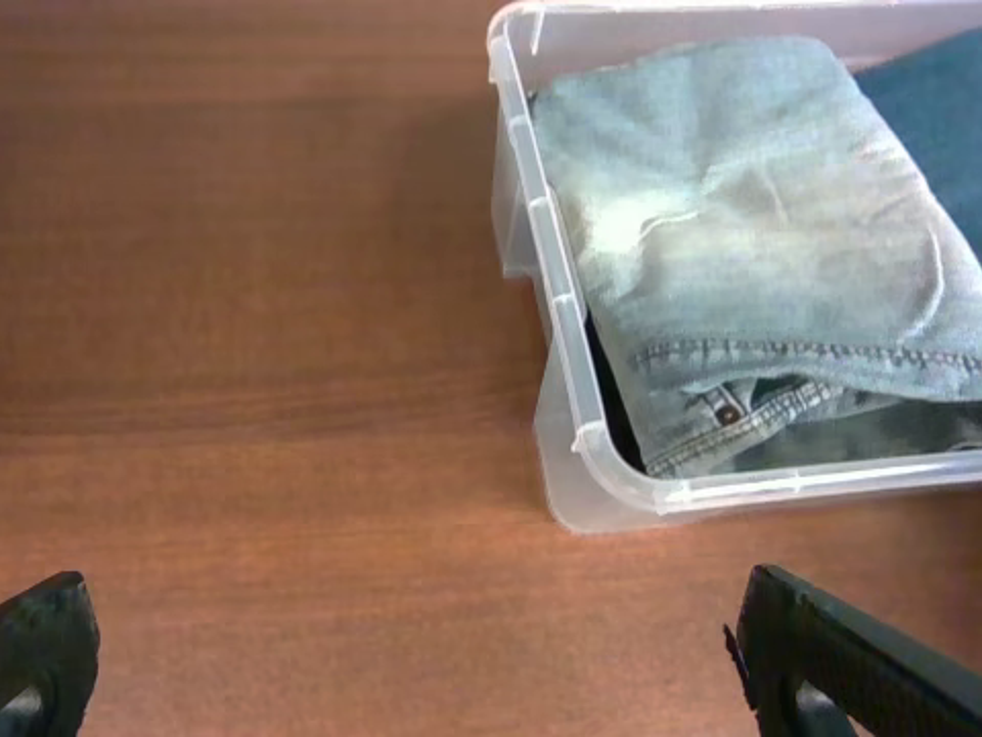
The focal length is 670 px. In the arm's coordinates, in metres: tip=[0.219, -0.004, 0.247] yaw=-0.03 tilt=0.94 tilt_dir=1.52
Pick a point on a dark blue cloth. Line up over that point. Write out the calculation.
Dark blue cloth: pixel (974, 99)
Going straight down, the gripper lands at: (398, 683)
Gap right in the image ≈ 0.309 m
Gap up in the image ≈ 0.292 m
Image right, in the arm's axes = (cos(yaw), sin(yaw)) = (cos(-0.03), sin(-0.03)) = (1.000, -0.030)
Image up, in the arm's axes = (-sin(yaw), cos(yaw)) = (0.030, 1.000)
Move = gap right * image right + gap up * image up = 0.309 * (1.000, -0.030) + 0.292 * (0.030, 1.000) = (0.318, 0.283) m
New position = tip + move = (0.219, -0.004) + (0.318, 0.283) = (0.537, 0.279) m
Length of the move = sqrt(0.318^2 + 0.283^2) = 0.426 m
Lined up before the move (within 0.02 m)? 0.426 >= 0.02, so no
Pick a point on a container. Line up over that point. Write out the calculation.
Container: pixel (555, 39)
Going straight down, the gripper lands at: (398, 683)
Gap right in the image ≈ 0.076 m
Gap up in the image ≈ 0.321 m
Image right, in the arm's axes = (cos(yaw), sin(yaw)) = (cos(-0.03), sin(-0.03)) = (1.000, -0.030)
Image up, in the arm's axes = (-sin(yaw), cos(yaw)) = (0.030, 1.000)
Move = gap right * image right + gap up * image up = 0.076 * (1.000, -0.030) + 0.321 * (0.030, 1.000) = (0.086, 0.319) m
New position = tip + move = (0.219, -0.004) + (0.086, 0.319) = (0.305, 0.315) m
Length of the move = sqrt(0.086^2 + 0.319^2) = 0.330 m
Lined up before the move (within 0.02 m)? 0.330 >= 0.02, so no
